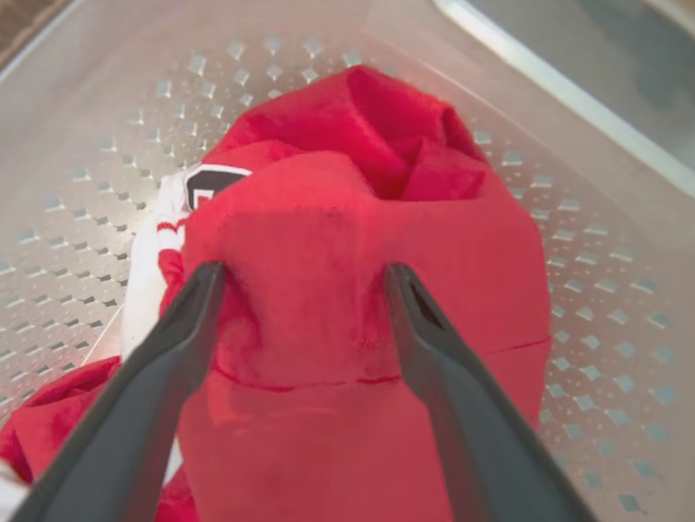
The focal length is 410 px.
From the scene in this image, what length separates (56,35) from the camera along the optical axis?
8.7 cm

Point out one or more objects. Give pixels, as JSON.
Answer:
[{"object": "clothing", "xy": [358, 117]}]

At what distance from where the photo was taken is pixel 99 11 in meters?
0.092

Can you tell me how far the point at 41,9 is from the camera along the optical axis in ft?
0.268

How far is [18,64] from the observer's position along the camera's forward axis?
0.279ft
